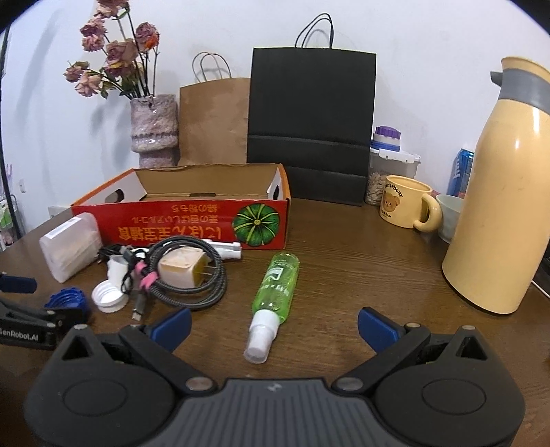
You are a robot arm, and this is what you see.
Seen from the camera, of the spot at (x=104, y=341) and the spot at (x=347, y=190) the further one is the spot at (x=347, y=190).
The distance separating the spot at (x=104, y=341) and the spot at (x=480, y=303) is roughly 0.350 m.
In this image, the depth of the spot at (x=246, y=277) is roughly 0.287 m.
